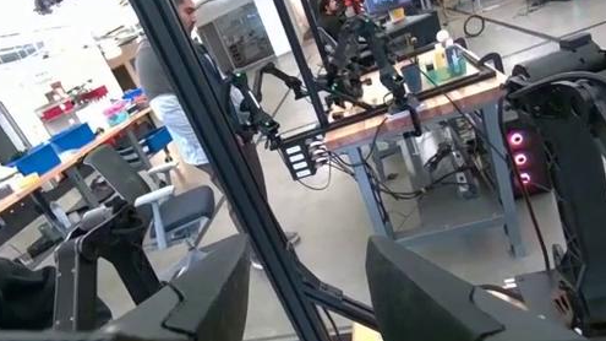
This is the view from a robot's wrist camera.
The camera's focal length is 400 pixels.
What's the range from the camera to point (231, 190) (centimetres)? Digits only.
49

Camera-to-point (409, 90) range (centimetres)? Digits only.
184

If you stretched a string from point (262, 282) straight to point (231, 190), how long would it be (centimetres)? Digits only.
213

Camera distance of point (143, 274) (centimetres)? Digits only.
58

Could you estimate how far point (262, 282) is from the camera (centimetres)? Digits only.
250

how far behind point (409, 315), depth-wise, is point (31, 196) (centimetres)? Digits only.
325

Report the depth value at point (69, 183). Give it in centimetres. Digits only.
360

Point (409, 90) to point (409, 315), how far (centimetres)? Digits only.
186

